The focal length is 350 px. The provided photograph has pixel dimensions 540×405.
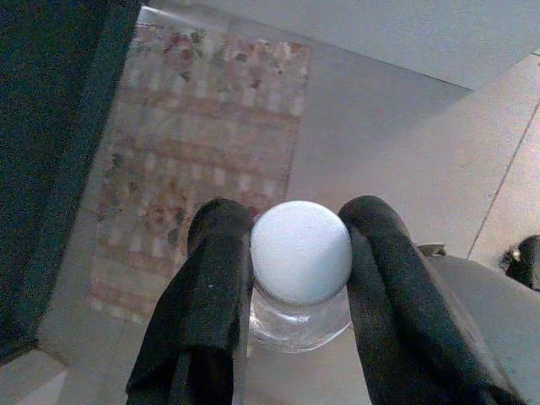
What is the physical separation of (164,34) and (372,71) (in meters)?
0.428

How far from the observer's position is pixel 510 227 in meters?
0.631

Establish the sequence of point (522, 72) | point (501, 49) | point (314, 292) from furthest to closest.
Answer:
point (522, 72)
point (501, 49)
point (314, 292)

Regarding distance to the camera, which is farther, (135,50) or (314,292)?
(135,50)

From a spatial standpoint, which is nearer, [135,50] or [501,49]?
[501,49]

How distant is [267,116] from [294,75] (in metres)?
0.096

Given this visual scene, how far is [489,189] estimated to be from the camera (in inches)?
24.90

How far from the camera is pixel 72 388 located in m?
0.824

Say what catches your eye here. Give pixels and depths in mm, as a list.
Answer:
- round white cap [300,254]: 85 mm
- floral mat [199,143]: 714 mm

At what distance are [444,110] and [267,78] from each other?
34.1cm

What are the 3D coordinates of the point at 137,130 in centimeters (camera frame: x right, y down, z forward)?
(-29.4, -15.5, 73.3)

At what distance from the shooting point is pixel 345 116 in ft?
2.188

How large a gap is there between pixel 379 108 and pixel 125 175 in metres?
0.542

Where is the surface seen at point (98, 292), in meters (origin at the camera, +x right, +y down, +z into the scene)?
(-0.401, 0.203, 0.780)

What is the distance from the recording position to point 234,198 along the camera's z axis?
0.710 meters

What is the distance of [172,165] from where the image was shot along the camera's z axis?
72.7 cm

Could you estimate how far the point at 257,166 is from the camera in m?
0.700

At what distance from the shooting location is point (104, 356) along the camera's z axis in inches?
31.46
